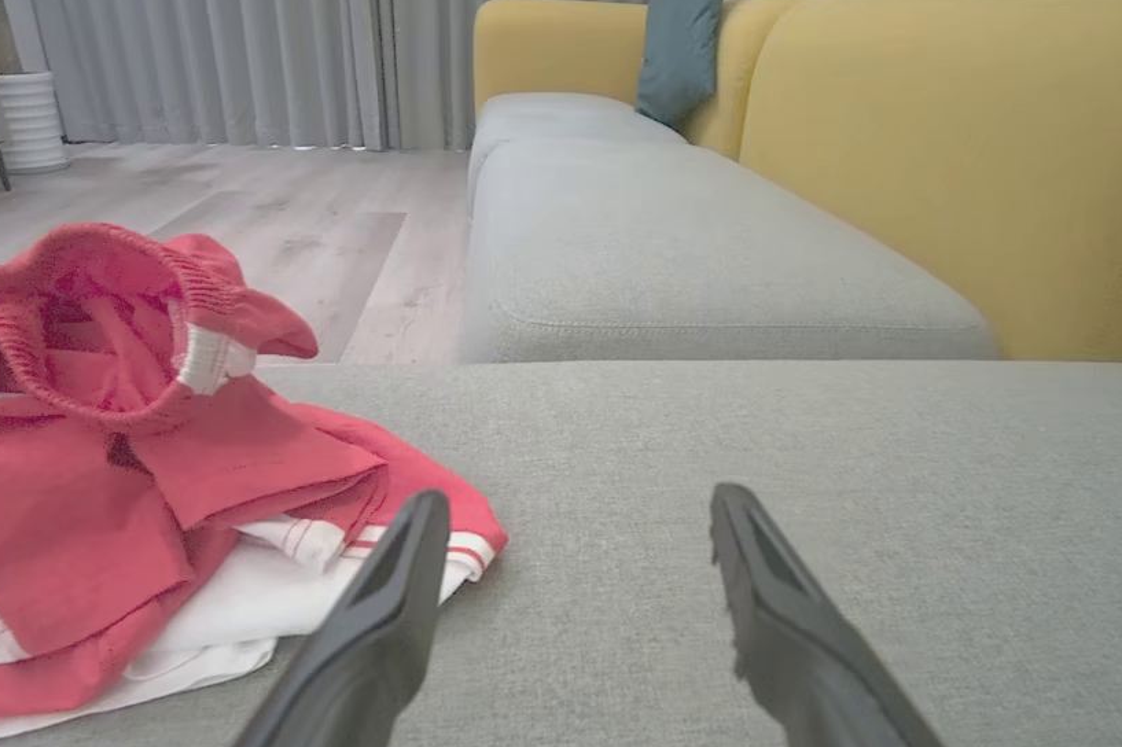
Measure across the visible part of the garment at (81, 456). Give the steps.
True span ≈ 15.5 cm
Opposite edges: (13, 259), (165, 695)
Span in the image = √((165 - 13)² + (695 - 259)²) = 462 px
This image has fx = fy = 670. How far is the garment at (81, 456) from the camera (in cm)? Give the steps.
Depth = focal length × true span / span in the image = 670 × 15.5 / 462 = 22.5 cm
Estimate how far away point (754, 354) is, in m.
0.663
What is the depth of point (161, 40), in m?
3.165
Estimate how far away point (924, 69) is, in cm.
90.1
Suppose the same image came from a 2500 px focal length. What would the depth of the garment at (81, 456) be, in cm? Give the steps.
Depth = focal length × true span / span in the image = 2500 × 15.5 / 462 = 83.9 cm
